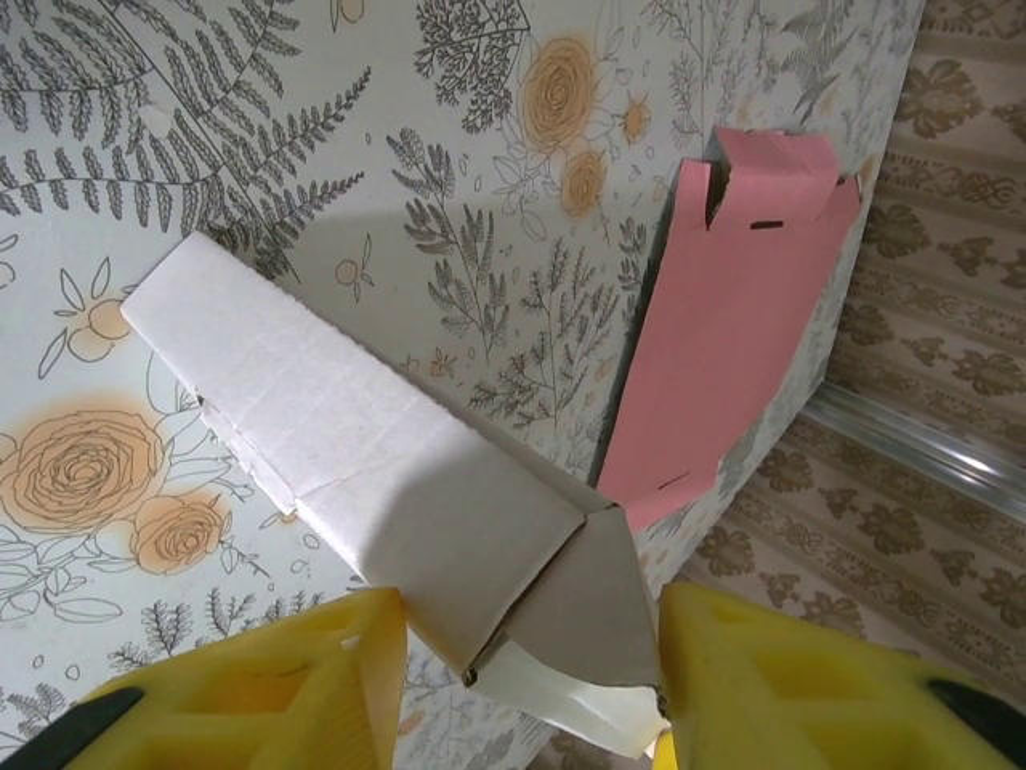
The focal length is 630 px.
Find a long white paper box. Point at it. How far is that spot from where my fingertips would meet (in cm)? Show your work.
Where the fingertips would meet: at (530, 614), depth ~ 9.4 cm
Long white paper box: at (510, 560), depth ~ 9.0 cm
Ahead = object depth - fingertip depth = 9.0 - 9.4 = -0.4 cm
Right of the fingertips ~ -0.3 cm
Down from the fingertips ~ -0.9 cm
Total distance = sqrt(ahead**2 + right**2 + down**2) = sqrt((-0.4)**2 + (-0.3)**2 + (-0.9)**2) = 1.0 cm
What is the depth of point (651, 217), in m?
0.317
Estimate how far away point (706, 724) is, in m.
0.066
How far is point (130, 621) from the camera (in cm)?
19.8
